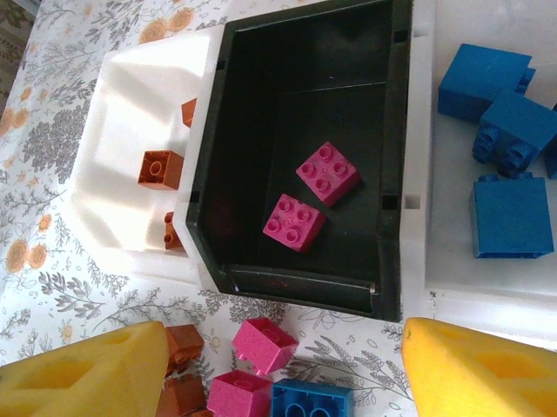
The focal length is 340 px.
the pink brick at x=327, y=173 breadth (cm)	3.5
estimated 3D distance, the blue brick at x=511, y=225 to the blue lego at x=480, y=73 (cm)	9.0
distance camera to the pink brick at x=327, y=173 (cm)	23.4
